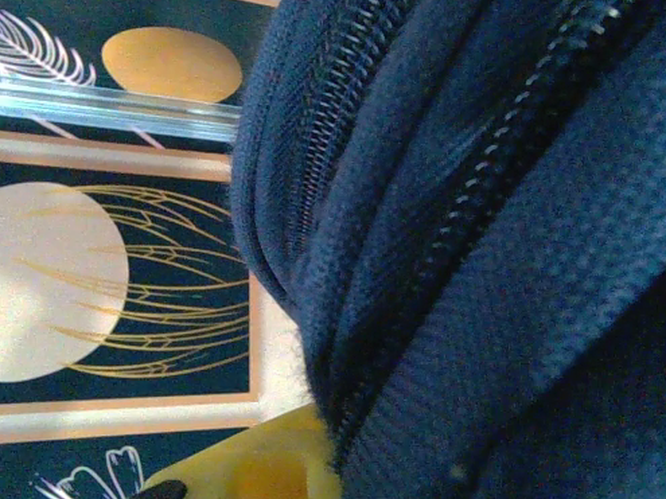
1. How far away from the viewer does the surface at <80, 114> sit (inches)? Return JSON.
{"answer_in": 29.3}
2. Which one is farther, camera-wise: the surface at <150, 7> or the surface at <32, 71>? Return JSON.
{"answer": "surface at <32, 71>"}
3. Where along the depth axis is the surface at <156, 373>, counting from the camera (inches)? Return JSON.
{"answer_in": 27.3}
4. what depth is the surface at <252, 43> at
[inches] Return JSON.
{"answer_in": 26.6}
